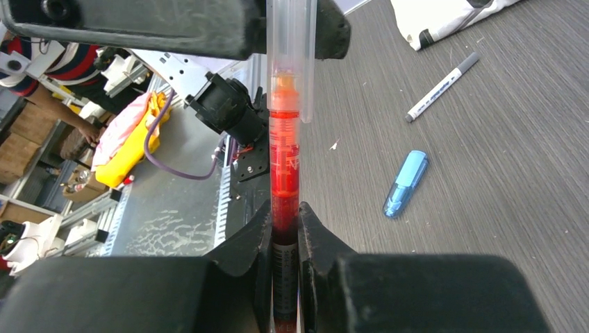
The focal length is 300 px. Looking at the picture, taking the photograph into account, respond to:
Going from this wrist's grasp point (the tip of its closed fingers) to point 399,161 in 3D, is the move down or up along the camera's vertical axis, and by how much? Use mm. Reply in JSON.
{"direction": "up", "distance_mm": 29}

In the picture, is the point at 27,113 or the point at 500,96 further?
the point at 27,113

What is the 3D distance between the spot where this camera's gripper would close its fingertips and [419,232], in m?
0.238

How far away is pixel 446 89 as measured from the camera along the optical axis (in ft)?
1.298

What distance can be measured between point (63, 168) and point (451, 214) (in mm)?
4230

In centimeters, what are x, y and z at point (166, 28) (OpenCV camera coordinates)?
(-3.3, -3.8, 7.9)

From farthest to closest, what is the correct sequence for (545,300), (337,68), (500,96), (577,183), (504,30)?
(337,68), (504,30), (500,96), (577,183), (545,300)

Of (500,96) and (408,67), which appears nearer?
(500,96)

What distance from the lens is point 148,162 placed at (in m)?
0.798

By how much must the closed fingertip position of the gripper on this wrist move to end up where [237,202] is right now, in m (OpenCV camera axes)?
(-0.090, 0.038, 0.372)

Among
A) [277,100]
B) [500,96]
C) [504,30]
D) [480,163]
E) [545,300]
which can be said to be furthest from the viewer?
[504,30]

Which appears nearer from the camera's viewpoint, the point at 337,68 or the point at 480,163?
the point at 480,163

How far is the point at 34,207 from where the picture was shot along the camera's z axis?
302.3cm

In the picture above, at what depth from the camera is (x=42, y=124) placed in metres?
3.321

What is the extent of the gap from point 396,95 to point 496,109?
0.438 ft

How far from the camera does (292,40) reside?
86mm

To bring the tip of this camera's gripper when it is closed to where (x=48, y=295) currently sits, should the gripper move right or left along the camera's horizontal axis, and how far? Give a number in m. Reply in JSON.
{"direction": "left", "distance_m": 0.022}

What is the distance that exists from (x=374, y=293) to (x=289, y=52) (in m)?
0.073

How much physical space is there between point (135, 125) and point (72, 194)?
249.0 centimetres

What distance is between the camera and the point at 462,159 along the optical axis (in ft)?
1.123

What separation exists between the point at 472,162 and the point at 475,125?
51mm

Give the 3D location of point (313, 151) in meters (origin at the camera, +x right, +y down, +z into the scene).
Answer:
(0.036, -0.030, 0.482)

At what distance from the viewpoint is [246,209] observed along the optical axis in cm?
50.2

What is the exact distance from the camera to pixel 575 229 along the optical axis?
0.849 ft

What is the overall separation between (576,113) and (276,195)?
14.21 inches

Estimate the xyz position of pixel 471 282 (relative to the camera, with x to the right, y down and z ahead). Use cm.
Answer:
(1.9, 1.2, 3.2)

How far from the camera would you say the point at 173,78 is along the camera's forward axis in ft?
1.469
